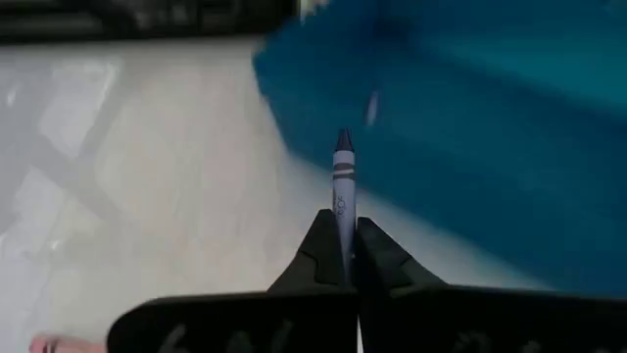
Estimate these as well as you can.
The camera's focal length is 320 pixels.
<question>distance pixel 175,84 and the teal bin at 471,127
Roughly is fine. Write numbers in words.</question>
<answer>Twenty-six centimetres</answer>
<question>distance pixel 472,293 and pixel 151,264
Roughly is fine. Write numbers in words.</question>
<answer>Nineteen centimetres</answer>
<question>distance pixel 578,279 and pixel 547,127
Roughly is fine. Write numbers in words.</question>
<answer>Thirteen centimetres</answer>
